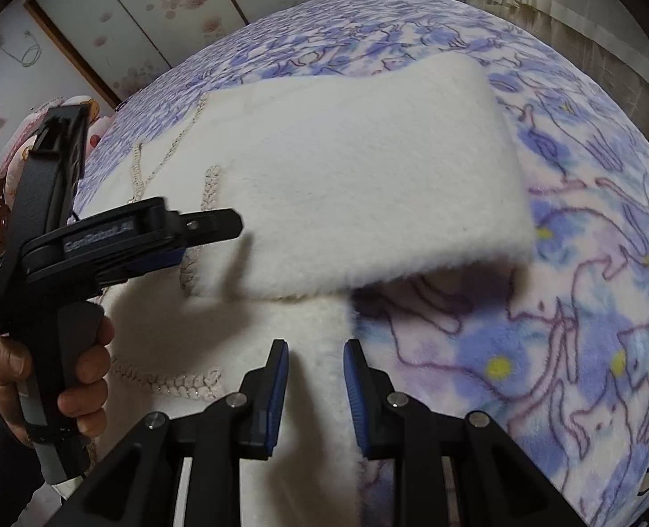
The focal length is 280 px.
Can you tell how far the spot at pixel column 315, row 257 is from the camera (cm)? 14.1 cm.
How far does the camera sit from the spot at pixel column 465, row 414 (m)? 0.106 m.
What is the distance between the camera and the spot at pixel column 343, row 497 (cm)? 9.2 cm.
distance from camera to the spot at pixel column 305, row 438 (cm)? 10.8 cm.
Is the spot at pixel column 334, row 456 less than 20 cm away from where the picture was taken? Yes.
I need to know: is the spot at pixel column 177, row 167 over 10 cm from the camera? Yes.
